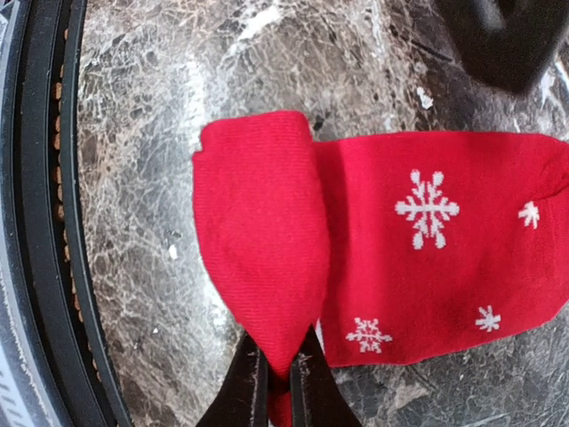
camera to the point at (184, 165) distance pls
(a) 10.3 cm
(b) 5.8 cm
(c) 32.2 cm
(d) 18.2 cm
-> a
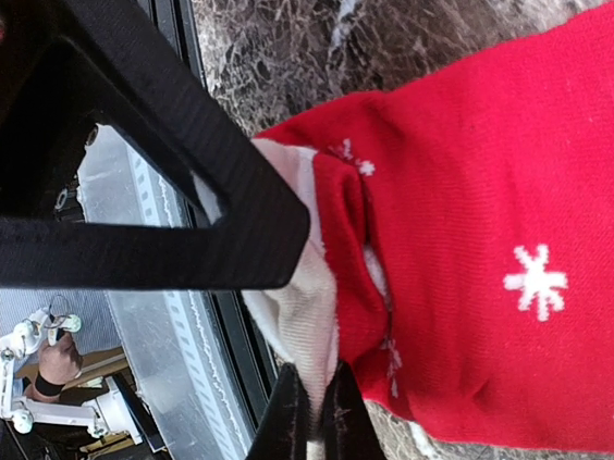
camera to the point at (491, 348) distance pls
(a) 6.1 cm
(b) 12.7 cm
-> a
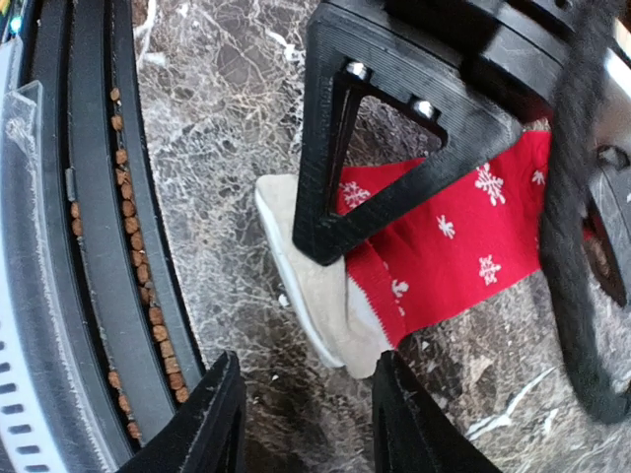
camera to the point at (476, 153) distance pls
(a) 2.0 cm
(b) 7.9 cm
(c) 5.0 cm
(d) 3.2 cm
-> b
